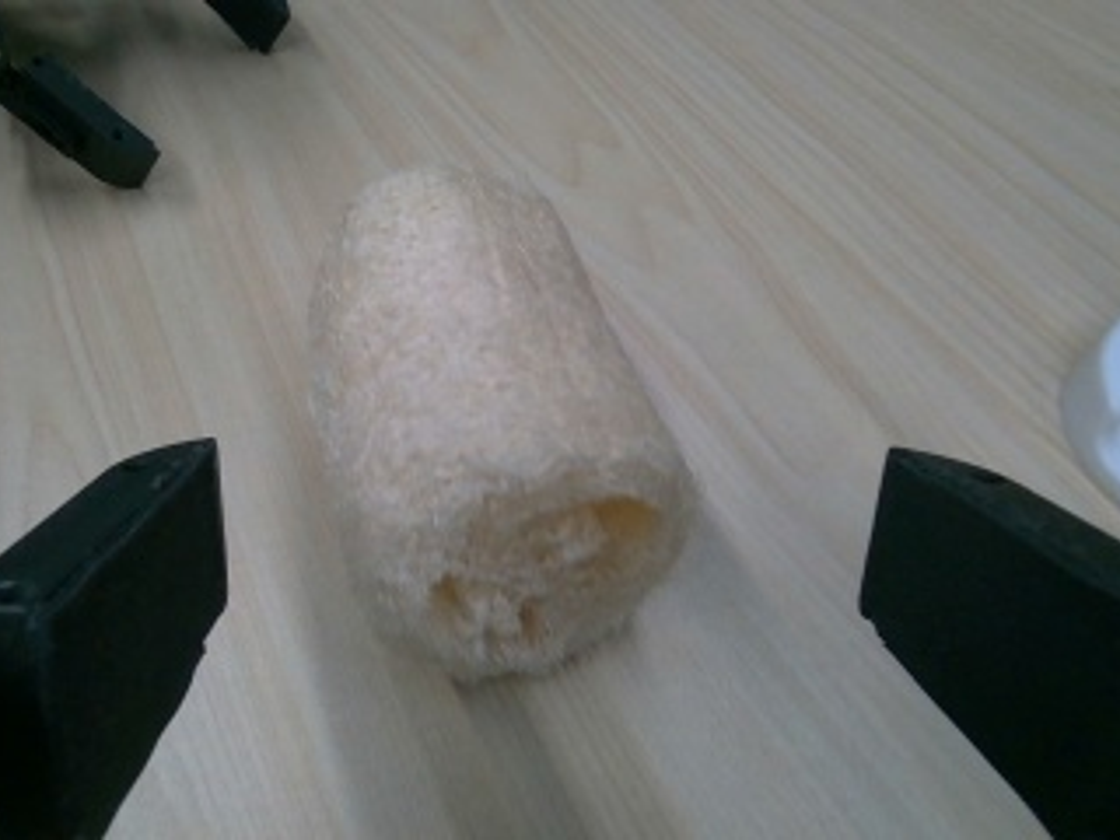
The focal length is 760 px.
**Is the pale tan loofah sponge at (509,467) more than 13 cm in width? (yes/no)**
no

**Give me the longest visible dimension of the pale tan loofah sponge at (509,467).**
10.0 cm

